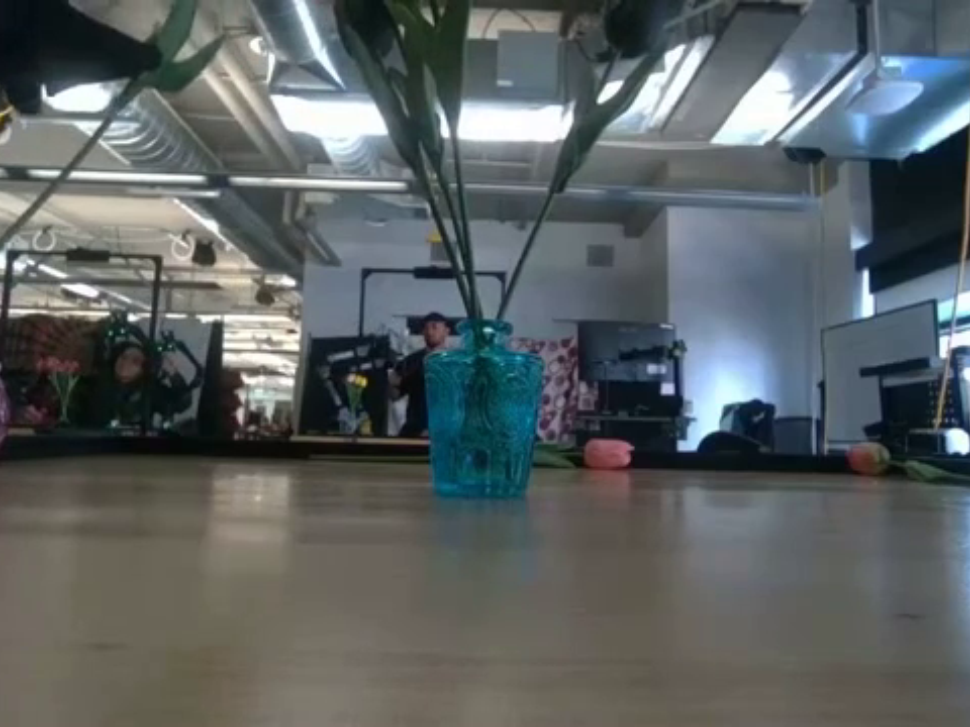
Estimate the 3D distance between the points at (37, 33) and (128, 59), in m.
0.057
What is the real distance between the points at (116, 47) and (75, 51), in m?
0.026
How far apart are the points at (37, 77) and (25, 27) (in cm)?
5.8
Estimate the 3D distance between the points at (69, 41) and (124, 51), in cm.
3.2
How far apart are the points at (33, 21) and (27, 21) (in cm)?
0.3
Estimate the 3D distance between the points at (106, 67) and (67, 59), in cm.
2.4
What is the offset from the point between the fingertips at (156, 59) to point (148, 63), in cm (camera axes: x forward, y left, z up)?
-0.8, 0.2, -0.7
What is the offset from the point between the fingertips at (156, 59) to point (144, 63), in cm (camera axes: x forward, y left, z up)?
-1.0, 0.3, -0.7
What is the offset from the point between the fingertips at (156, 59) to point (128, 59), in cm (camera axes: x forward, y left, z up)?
-1.7, 1.1, -0.8
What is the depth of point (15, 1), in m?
0.355
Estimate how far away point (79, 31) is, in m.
0.436
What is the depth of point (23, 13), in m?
0.401
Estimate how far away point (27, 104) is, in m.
0.481
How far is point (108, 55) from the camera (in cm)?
44.5
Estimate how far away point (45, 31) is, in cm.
40.8
